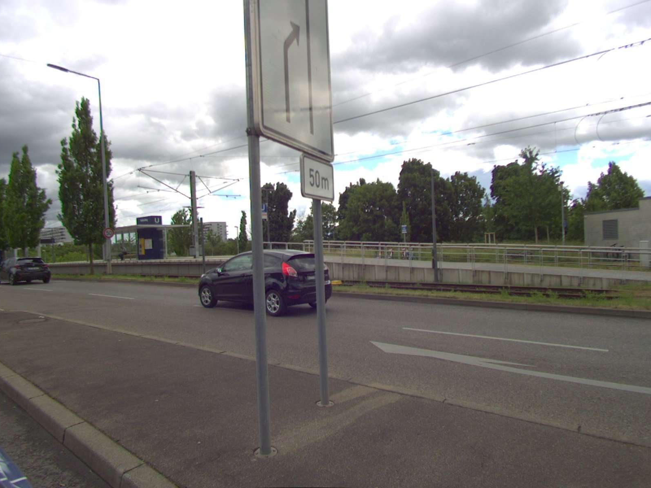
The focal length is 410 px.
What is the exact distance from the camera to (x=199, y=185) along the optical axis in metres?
30.5

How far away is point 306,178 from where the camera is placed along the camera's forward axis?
10.3 ft

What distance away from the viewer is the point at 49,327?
731 cm

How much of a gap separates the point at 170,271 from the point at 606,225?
30.7 meters

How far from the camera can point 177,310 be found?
10.1 metres

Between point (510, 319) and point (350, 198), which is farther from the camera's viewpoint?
point (350, 198)

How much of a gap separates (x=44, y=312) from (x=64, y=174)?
57.5 feet

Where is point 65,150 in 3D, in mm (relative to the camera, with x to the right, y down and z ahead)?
(-16078, -5641, 24380)

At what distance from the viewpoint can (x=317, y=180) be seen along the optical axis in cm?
328

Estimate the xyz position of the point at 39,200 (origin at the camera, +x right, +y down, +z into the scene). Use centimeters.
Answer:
(-2282, -337, 3139)

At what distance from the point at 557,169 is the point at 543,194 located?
6.02 feet

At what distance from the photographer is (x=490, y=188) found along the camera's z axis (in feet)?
138

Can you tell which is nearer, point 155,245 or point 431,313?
point 431,313

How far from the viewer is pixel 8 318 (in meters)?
8.36

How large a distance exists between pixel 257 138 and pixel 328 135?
1.09 meters

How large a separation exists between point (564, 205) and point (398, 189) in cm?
1778

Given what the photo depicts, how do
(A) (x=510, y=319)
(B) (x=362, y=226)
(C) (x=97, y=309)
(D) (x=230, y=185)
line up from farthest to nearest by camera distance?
1. (B) (x=362, y=226)
2. (D) (x=230, y=185)
3. (C) (x=97, y=309)
4. (A) (x=510, y=319)

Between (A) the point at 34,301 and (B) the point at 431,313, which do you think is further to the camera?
(A) the point at 34,301

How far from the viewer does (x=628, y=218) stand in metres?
27.0

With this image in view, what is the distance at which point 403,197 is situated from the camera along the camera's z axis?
44214 millimetres

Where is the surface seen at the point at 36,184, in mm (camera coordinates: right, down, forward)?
(-23299, -4699, 31698)

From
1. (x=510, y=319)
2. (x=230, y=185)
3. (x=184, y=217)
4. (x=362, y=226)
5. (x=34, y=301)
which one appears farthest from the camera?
(x=184, y=217)

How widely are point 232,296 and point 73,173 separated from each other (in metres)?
19.5
